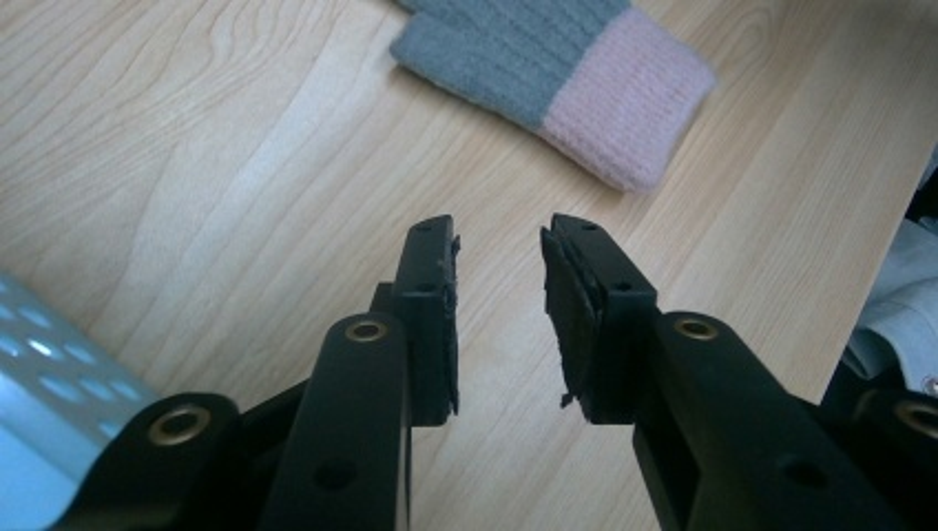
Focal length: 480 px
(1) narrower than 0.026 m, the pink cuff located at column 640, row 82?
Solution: no
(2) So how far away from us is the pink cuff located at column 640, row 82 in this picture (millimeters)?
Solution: 207 mm
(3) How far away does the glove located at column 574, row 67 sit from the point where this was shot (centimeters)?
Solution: 20.3 cm
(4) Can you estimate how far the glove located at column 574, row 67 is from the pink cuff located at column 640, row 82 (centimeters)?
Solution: 3.0 cm
